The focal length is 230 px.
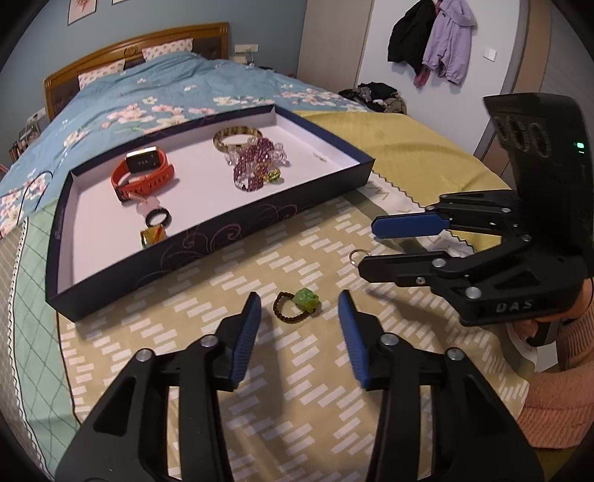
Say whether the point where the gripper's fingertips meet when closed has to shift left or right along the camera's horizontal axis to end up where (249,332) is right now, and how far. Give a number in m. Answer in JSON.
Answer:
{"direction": "left", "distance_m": 0.022}

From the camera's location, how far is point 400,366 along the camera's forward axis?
2.40 inches

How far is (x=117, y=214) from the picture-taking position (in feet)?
0.524

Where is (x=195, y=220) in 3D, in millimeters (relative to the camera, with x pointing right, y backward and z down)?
(-82, -169, -14)

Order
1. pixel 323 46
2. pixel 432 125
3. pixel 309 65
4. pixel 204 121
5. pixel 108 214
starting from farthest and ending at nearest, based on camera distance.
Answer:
pixel 309 65
pixel 323 46
pixel 432 125
pixel 204 121
pixel 108 214

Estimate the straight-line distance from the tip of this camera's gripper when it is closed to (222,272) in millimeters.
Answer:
54

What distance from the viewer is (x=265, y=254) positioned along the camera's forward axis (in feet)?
0.517

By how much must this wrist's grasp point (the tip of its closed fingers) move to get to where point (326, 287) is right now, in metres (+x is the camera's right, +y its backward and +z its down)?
(0.018, -0.016, -0.003)

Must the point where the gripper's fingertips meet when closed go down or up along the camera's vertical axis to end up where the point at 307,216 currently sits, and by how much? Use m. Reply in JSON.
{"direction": "up", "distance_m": 0.053}

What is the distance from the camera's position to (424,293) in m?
0.151

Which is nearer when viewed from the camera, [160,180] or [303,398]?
[303,398]

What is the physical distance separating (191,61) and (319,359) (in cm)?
191.2

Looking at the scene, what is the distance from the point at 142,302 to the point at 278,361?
94 millimetres

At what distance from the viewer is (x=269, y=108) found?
29.2cm

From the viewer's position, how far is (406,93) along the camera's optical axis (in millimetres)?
1329

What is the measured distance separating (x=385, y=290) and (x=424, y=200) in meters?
0.140

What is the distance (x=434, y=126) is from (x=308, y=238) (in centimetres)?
167.1

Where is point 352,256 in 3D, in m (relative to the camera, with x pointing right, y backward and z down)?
(0.039, -0.167, 0.013)

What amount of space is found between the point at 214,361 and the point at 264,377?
1.84 inches

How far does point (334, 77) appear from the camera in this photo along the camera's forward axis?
179.4cm

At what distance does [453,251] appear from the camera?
182mm

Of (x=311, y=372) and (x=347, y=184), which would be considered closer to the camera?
(x=311, y=372)

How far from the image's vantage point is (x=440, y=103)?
1148 millimetres

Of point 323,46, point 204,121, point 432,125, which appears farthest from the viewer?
point 323,46

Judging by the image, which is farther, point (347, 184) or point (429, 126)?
point (429, 126)

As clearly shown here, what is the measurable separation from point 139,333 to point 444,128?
1778mm

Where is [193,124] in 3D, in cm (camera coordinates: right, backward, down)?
(-13.4, -24.0, -14.4)
